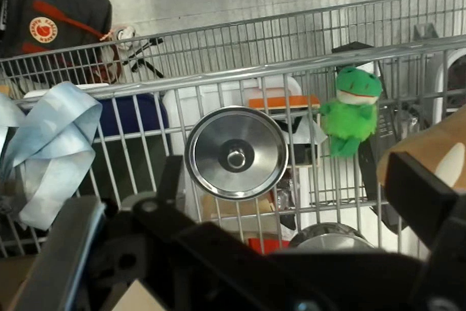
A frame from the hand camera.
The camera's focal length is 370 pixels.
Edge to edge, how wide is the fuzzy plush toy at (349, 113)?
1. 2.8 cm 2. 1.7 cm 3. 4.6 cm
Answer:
3
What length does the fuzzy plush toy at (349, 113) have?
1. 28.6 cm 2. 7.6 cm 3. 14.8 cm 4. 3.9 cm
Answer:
2
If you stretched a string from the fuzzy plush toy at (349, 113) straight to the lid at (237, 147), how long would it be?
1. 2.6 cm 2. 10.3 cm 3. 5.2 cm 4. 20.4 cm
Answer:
2
